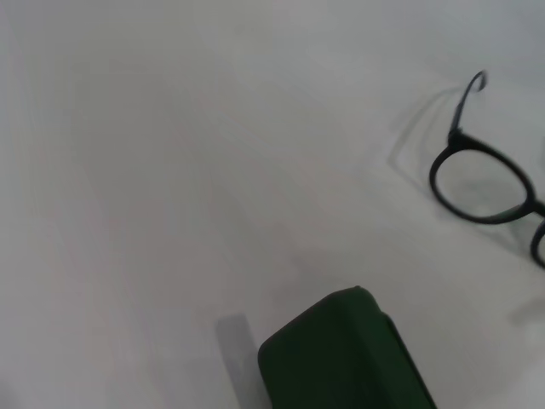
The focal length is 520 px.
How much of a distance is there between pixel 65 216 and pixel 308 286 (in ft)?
0.426

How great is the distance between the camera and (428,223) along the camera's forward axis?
33.2cm

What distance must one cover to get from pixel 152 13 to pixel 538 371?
0.329m

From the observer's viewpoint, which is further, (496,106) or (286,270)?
(496,106)

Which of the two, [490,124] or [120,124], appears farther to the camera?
[490,124]

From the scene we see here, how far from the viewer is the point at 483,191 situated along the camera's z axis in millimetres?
365

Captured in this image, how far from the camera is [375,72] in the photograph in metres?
0.396

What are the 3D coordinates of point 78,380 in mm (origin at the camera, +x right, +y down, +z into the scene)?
(-79, 73, 221)

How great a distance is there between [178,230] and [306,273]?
7.3cm

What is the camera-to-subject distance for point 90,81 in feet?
1.001

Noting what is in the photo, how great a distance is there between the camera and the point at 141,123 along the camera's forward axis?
30.2 centimetres

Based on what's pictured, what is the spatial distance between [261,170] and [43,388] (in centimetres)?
16.2

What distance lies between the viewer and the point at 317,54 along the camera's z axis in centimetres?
38.5

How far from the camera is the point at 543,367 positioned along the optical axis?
0.304 meters

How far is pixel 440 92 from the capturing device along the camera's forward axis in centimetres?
41.0

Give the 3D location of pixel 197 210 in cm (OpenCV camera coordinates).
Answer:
(-3.8, 0.2, 28.3)

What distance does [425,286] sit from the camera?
12.05 inches

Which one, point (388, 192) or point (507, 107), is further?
point (507, 107)

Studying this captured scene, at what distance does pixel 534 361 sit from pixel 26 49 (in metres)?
0.345

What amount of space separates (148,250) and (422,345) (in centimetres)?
15.6

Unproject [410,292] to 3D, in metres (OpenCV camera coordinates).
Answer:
(0.083, 0.050, 0.300)
